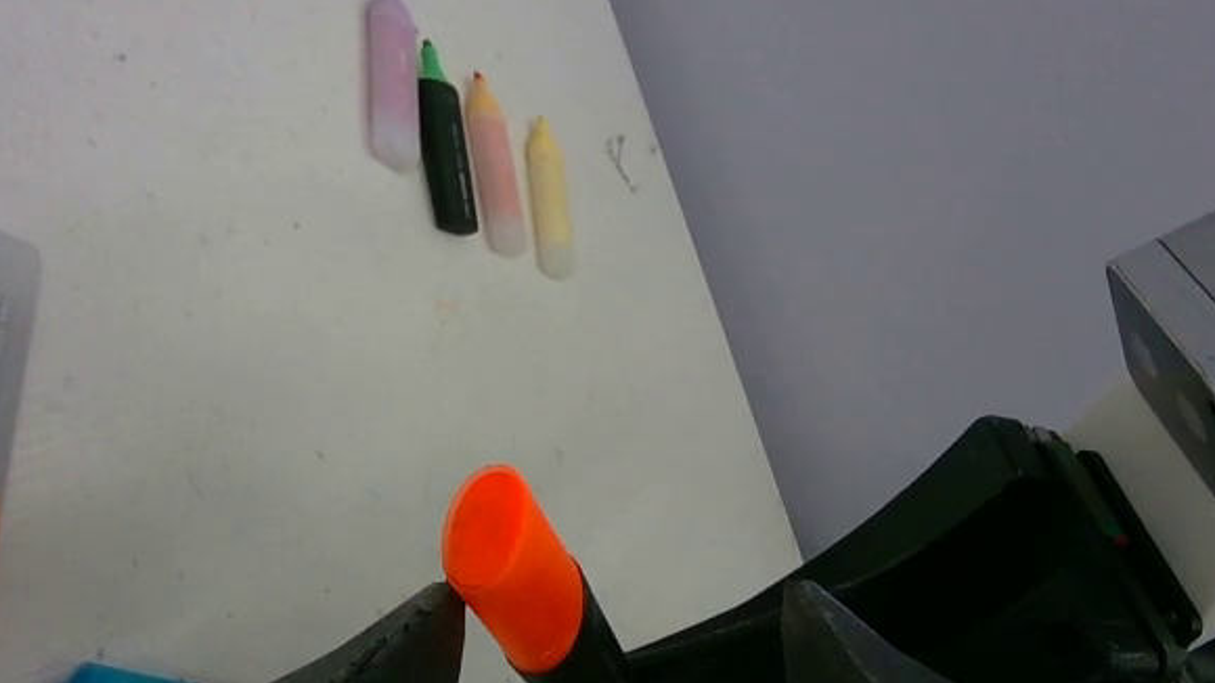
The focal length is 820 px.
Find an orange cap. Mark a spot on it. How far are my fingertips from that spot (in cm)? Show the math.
Where the fingertips would meet: at (633, 592), depth ≈ 14.8 cm
Orange cap: at (510, 566), depth ≈ 13.5 cm
Ahead = object depth - fingertip depth = 13.5 - 14.8 = -1.3 cm
Right of the fingertips ≈ -2.0 cm
Down from the fingertips ≈ -0.6 cm
Total distance = sqrt(ahead^2 + right^2 + down^2) = sqrt((-1.3)^2 + (-2.0)^2 + (-0.6)^2) = 2.5 cm
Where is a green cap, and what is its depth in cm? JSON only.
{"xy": [430, 68], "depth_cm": 40.3}
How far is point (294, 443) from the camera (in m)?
0.296
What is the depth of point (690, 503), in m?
0.580
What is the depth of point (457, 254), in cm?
40.8
